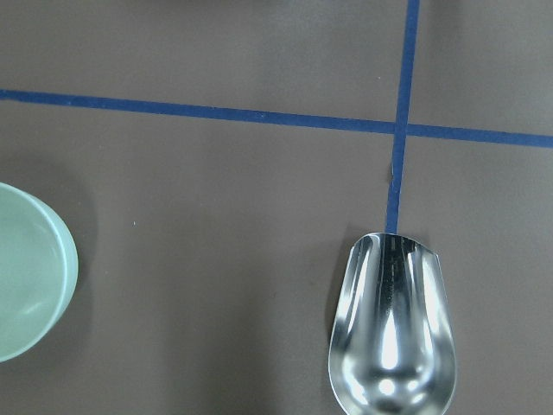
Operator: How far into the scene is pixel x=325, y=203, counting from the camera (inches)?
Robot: The camera is separated from pixel x=325, y=203 by 14 in.
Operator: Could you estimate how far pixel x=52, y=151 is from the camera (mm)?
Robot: Relative to the camera, pixel x=52, y=151 sits at a depth of 351 mm.
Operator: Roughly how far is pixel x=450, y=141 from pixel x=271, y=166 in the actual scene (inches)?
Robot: The distance from pixel x=450, y=141 to pixel x=271, y=166 is 6 in.
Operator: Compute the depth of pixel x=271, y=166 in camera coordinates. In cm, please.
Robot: The distance between the lens and pixel x=271, y=166 is 34 cm.
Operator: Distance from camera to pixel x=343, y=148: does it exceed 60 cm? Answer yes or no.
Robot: no
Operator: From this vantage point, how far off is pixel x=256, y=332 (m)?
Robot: The depth of pixel x=256, y=332 is 0.34 m.
